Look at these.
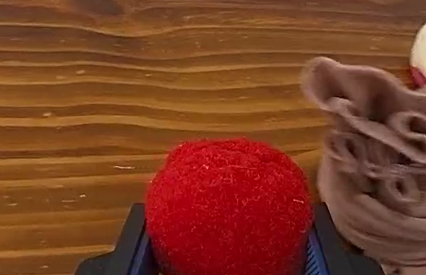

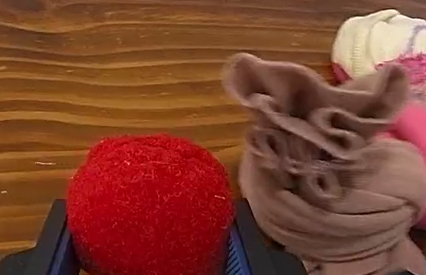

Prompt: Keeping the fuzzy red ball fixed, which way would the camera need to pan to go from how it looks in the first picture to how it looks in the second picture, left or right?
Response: right

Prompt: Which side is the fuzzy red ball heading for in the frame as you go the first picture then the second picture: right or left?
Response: left

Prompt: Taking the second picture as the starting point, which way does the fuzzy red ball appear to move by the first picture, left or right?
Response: right

